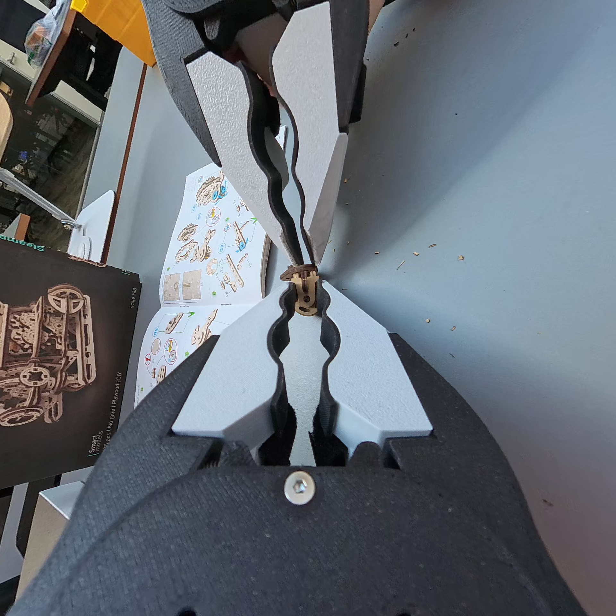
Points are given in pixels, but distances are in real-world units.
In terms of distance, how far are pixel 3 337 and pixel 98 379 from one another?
0.255 feet

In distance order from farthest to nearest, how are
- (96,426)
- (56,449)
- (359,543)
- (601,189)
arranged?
(96,426) → (56,449) → (601,189) → (359,543)

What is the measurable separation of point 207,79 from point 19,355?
0.845ft

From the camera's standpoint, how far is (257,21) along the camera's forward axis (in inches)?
4.44

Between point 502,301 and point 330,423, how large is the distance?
95mm

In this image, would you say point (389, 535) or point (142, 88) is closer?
point (389, 535)

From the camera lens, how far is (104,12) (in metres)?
0.36

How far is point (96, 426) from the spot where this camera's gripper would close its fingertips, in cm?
26.3

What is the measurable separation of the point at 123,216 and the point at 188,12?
0.35 metres

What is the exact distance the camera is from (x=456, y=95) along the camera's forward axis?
0.472 ft

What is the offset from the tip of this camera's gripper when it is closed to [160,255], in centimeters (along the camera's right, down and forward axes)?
(-16.5, -4.5, 13.9)

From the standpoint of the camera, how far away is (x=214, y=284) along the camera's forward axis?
21.8 centimetres

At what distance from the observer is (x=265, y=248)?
0.637ft

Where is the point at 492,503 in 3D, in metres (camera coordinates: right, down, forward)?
(0.037, 0.039, 0.051)

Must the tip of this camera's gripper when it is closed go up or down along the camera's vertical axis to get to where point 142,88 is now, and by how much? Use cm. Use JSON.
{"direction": "up", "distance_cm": 36.8}

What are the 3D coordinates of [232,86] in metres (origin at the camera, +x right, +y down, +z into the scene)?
(-0.033, -0.096, 0.112)

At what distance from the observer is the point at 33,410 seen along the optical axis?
216 millimetres

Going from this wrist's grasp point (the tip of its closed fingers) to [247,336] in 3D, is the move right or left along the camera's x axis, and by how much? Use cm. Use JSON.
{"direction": "left", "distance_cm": 2.2}

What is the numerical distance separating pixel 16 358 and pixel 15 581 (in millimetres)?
299

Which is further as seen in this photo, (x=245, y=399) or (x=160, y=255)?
(x=160, y=255)

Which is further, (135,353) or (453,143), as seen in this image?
(135,353)

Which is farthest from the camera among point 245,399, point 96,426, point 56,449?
point 96,426

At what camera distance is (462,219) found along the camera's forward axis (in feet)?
0.42

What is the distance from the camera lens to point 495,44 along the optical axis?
5.42 inches

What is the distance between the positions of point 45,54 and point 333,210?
2639 millimetres

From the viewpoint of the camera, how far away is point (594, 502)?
3.48 inches

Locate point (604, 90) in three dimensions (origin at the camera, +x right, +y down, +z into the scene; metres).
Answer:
(0.125, -0.092, 0.109)
